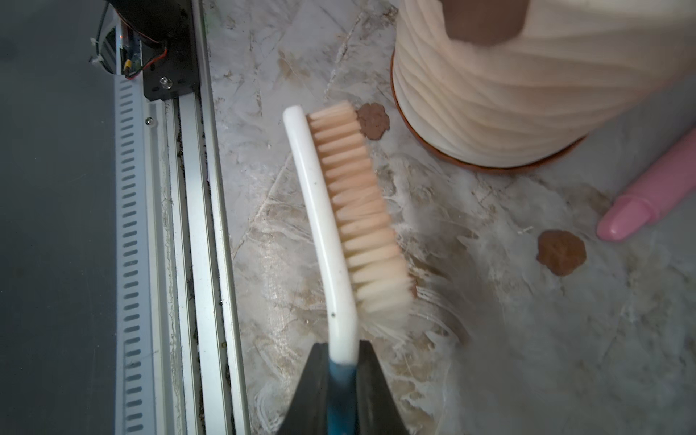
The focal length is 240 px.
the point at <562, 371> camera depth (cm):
21.8
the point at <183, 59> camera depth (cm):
31.8
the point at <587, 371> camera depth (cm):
21.7
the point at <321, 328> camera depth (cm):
24.4
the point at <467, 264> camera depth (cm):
24.4
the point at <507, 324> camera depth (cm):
23.0
